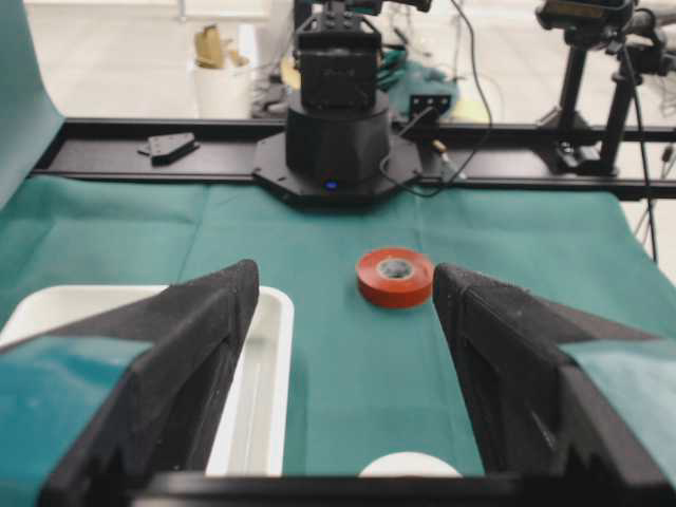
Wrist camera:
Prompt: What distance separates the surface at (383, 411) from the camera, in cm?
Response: 50.8 cm

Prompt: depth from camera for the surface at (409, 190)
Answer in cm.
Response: 76.6 cm

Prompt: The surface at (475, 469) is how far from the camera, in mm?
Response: 463 mm

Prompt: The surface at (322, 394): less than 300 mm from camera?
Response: No

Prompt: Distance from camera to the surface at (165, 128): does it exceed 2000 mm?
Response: No

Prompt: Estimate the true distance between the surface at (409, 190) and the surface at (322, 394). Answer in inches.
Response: 12.5 in

